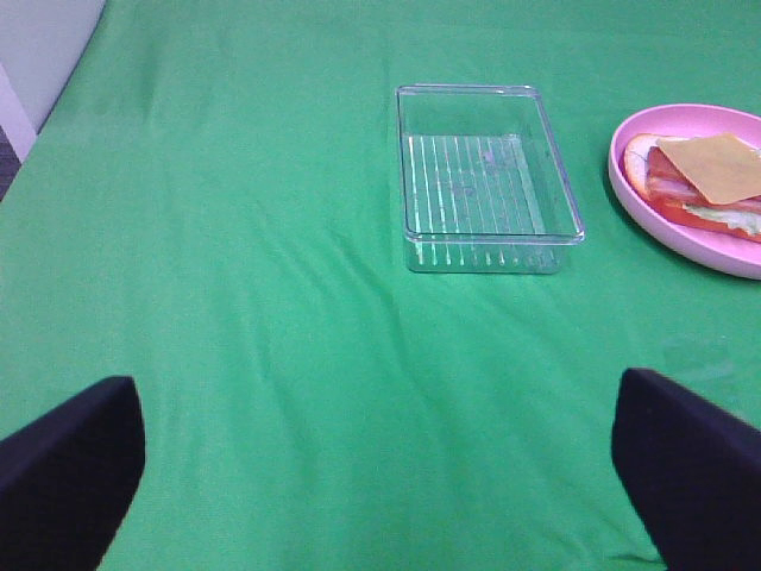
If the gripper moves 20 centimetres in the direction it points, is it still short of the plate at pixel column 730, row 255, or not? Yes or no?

Yes

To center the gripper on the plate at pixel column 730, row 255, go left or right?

For the plate at pixel column 730, row 255, it's right.

